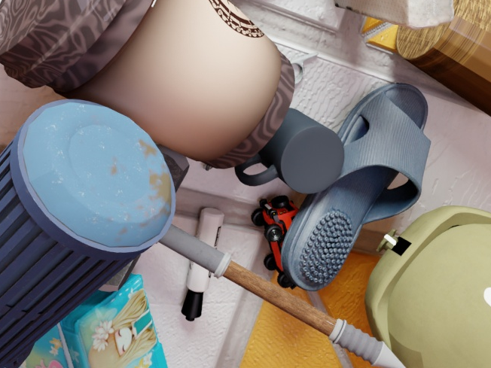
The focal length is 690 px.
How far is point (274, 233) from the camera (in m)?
0.733
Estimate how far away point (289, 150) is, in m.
0.680
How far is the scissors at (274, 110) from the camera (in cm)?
73.1
